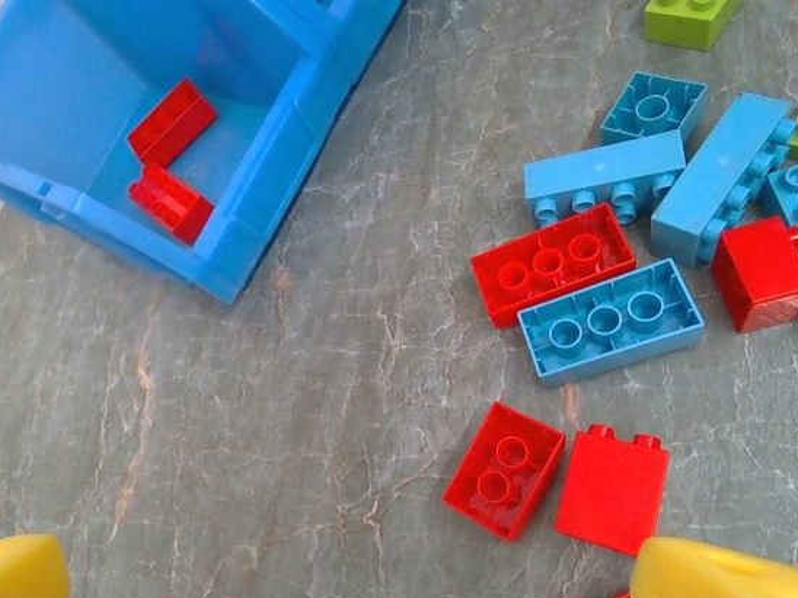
> Suppose the red lego at (501, 480) is dragged straight away from the light blue brick at (637, 316). Which way does it move in the camera's view, right or left?
left
> If this shot were printed on clear film and looked at from the front, would the light blue brick at (637, 316) appear on the right or left of the red lego at (501, 480)?
right
